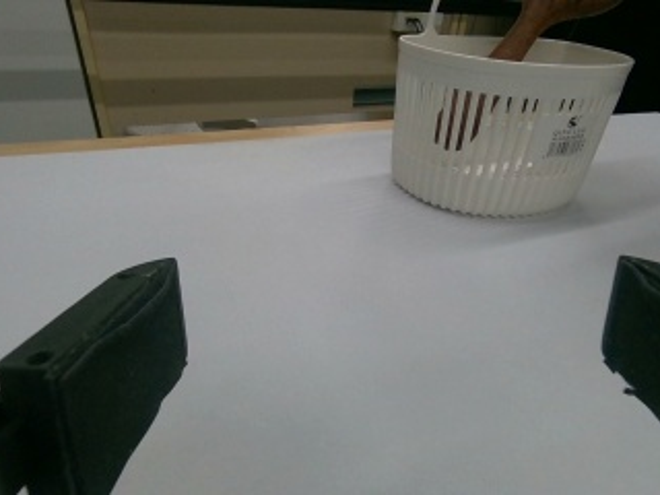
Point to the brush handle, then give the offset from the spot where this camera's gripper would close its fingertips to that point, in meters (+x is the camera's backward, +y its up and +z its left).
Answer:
[529, 31], offset (-0.192, 0.158, -0.125)

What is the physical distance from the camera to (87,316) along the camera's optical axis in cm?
6.8

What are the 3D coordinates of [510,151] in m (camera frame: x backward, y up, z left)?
(-0.270, 0.059, -0.111)

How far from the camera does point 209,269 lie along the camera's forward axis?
0.785 feet

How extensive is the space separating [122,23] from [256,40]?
358mm

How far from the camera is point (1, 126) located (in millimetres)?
1171

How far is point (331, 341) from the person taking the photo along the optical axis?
0.197 metres

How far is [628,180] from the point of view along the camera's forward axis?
37.6cm

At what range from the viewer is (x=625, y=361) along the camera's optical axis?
0.080 meters

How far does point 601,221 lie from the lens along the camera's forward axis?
1.004ft

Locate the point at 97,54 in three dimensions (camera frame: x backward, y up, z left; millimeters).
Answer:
(-1200, 511, 614)

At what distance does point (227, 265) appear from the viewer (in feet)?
0.795

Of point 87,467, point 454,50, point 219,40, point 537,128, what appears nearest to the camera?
point 87,467

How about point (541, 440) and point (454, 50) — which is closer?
point (541, 440)

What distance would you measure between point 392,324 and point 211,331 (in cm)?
8.2

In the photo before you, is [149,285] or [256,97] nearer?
[149,285]

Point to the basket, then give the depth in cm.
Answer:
(510,135), 26.5 cm

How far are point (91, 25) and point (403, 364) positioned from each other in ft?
4.323

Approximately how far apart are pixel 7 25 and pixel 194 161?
42.68 inches
